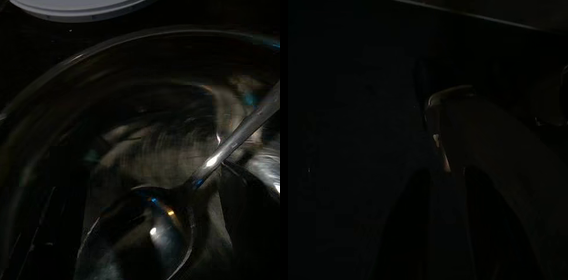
Next: depth of the point at (202, 134) minus depth of the point at (157, 230). Measure in m. Reply in plain English.
It's 0.025 m farther away.
Next: depth of the point at (87, 123) minus depth of the spoon at (143, 233). Measure in m. Reply in plain English.
It's 0.027 m farther away.
Next: depth of the point at (190, 76) minus depth of the point at (206, 181). Measure in m. Reply in plain English.
It's 0.020 m farther away.
What's the distance from my viewpoint to the point at (151, 189) in m? Reply in plain English.
That's 0.116 m.
distance camera the point at (22, 148)
Measure in m. Reply in plain English.
0.116 m from the camera.
